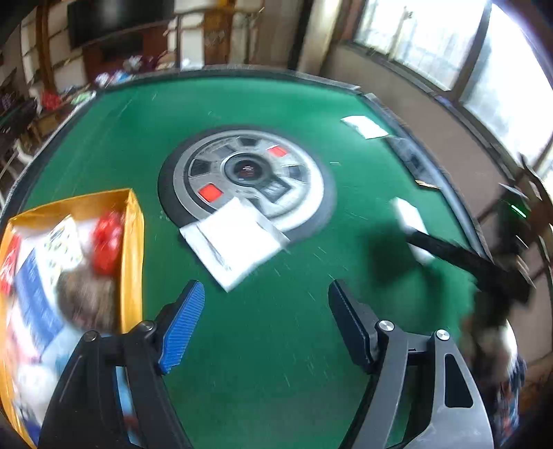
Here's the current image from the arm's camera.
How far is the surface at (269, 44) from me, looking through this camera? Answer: 1523mm
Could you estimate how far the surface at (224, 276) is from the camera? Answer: 194mm
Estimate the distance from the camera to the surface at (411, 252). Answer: 253mm
